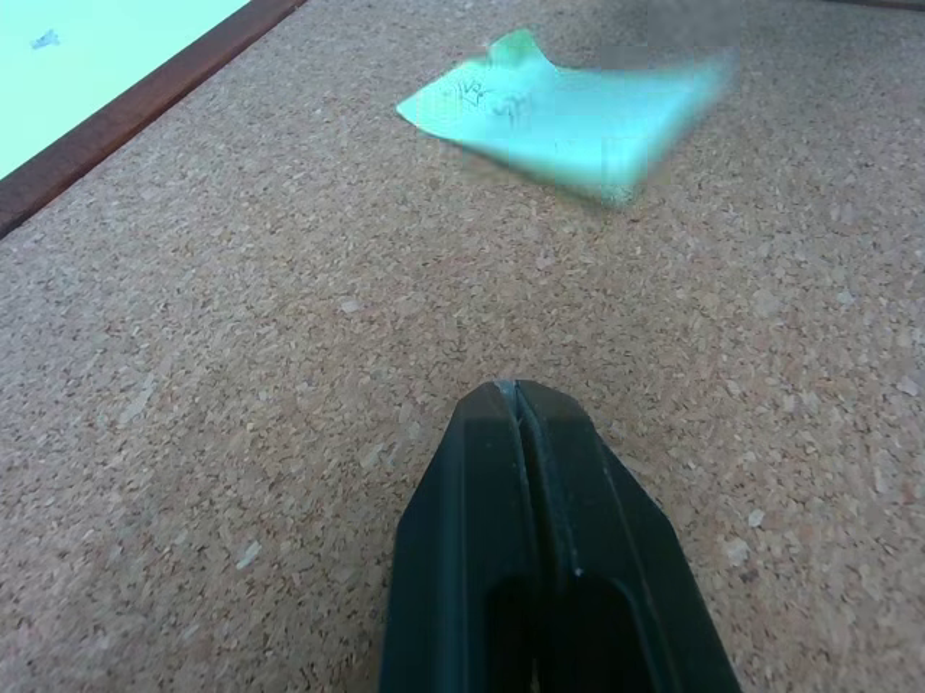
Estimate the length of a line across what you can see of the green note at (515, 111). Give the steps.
True size ≈ 7.9 cm
Edge pixels: (406, 99), (683, 131)
Size in the image = √((683 - 406)² + (131 - 99)²) = 279 px
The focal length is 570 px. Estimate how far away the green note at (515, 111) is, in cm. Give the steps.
Distance from the camera = focal length × true size / size in the image = 570 × 7.9 / 279 = 16.1 cm
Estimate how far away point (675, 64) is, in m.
0.170
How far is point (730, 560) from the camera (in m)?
0.086
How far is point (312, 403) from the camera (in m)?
0.108
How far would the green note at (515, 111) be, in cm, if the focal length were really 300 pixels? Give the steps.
Distance from the camera = focal length × true size / size in the image = 300 × 7.9 / 279 = 8.5 cm
